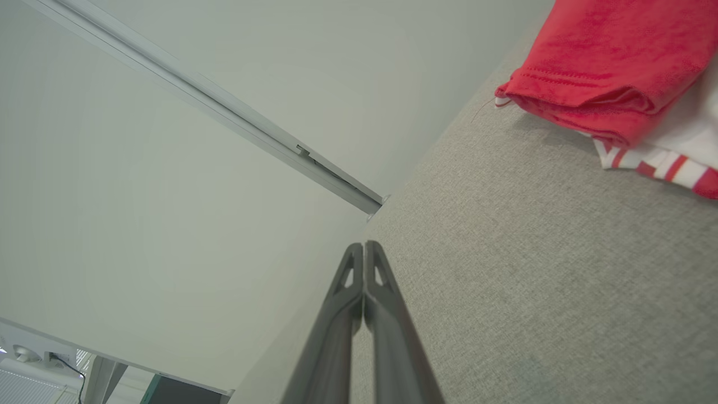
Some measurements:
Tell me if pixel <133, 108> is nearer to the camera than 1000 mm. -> yes
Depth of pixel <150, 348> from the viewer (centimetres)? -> approximately 94.5 cm
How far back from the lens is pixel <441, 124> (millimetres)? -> approximately 675 mm
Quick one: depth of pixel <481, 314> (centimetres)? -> approximately 17.5 cm
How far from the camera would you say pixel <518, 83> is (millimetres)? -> approximately 190 mm
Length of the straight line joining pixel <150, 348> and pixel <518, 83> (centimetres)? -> approximately 125.1 cm
